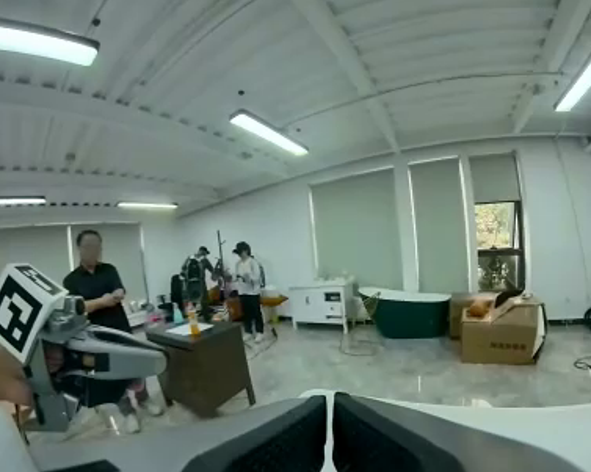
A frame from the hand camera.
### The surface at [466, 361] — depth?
roughly 187.4 cm

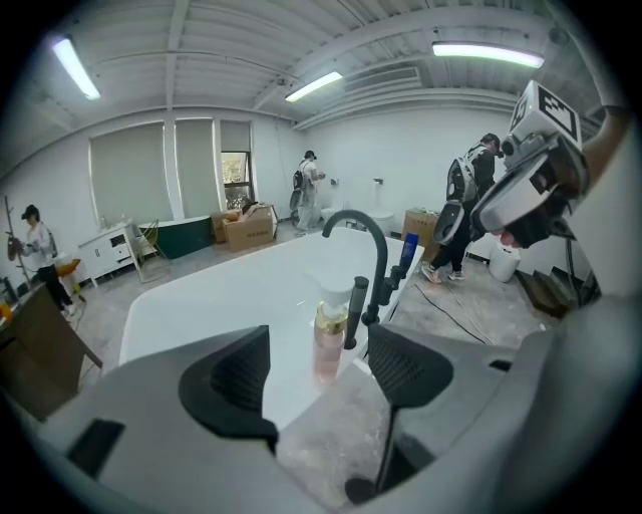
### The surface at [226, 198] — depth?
roughly 333.1 cm

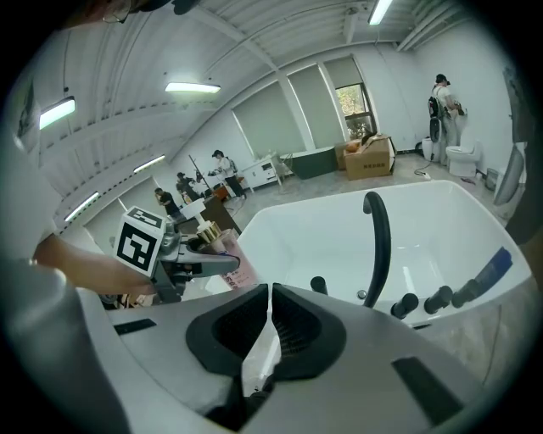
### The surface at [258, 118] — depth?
roughly 307.1 cm

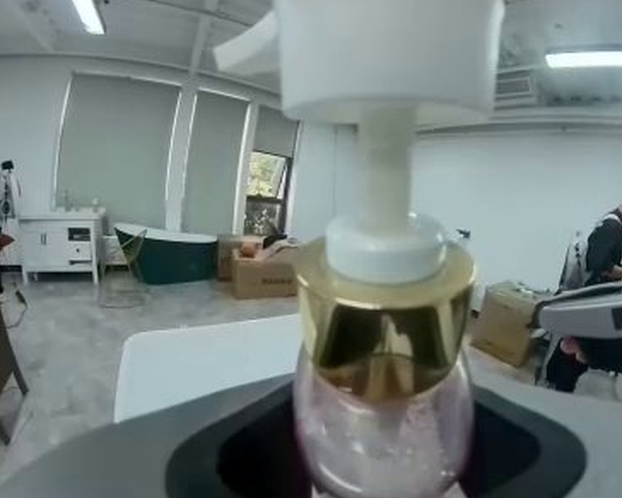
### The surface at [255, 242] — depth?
roughly 358.6 cm

